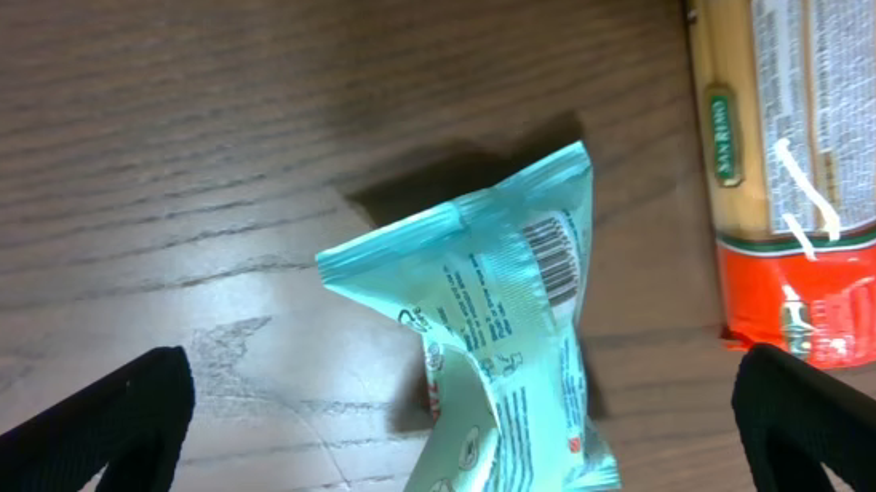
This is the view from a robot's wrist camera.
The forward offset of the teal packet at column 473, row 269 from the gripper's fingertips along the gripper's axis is 5.0 centimeters.
